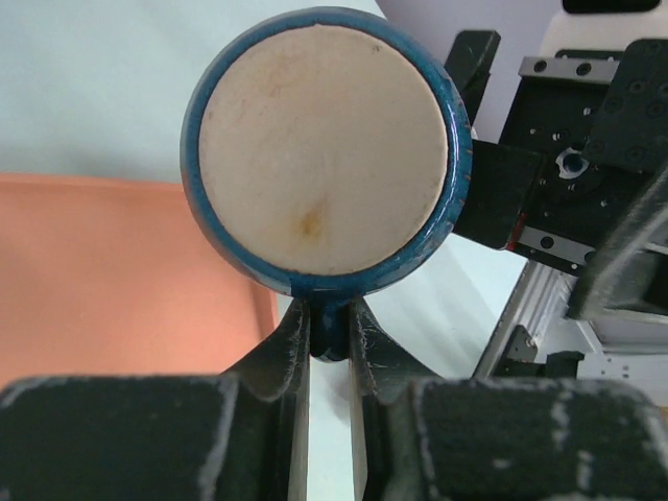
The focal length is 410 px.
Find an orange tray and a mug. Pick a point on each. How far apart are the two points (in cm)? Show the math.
Orange tray: at (115, 284), depth ≈ 35.7 cm
Mug: at (326, 136), depth ≈ 10.4 cm
Gap in the image plane ≈ 19.9 cm
Depth gap = 35.7 - 10.4 = 25.3 cm
Straight-line distance = sqrt(gap in the image plane^2 + depth gap^2) = sqrt(19.9^2 + 25.3^2) = 32.2 cm
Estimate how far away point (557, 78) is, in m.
0.194
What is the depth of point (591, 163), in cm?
18.1
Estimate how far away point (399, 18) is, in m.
0.704
